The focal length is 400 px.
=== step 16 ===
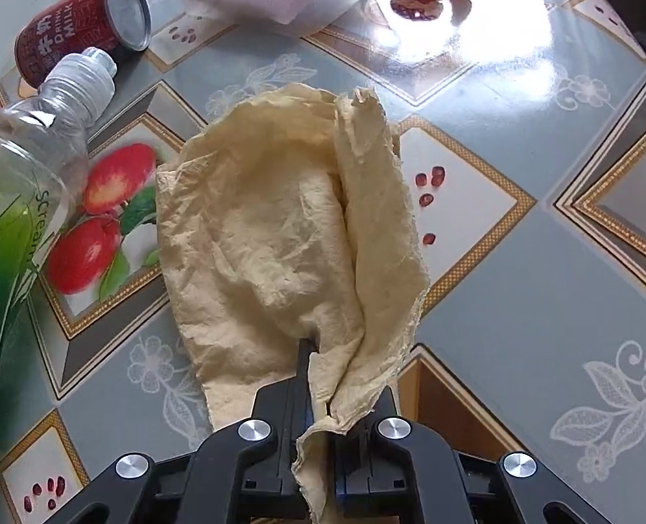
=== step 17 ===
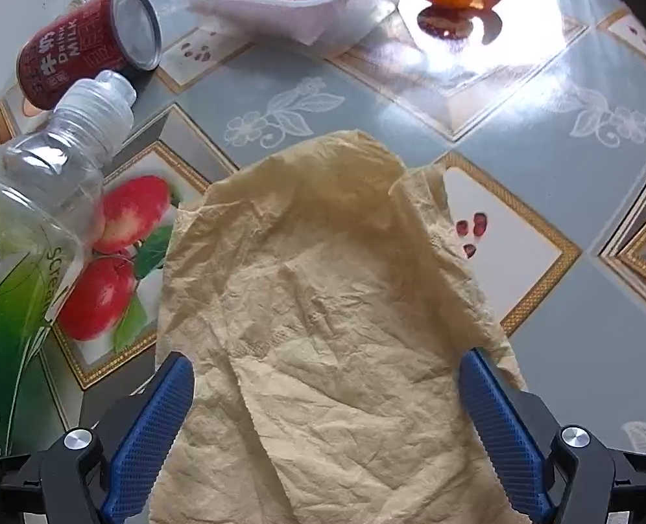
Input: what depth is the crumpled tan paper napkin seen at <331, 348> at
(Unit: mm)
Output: Roughly 122 millimeters from the viewpoint.
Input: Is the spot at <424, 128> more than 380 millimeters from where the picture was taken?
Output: no
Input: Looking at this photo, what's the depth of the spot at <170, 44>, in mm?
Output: 226 millimeters from the camera.
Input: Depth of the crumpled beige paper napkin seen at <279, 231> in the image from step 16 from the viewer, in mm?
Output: Estimated at 122 millimeters.
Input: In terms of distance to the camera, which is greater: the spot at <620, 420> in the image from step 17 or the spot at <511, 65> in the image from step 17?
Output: It's the spot at <511, 65> in the image from step 17.
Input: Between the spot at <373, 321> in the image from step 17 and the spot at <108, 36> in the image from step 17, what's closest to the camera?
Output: It looks like the spot at <373, 321> in the image from step 17 is nearer.
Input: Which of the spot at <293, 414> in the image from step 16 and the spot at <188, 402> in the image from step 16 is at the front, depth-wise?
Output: Should be the spot at <293, 414> in the image from step 16.
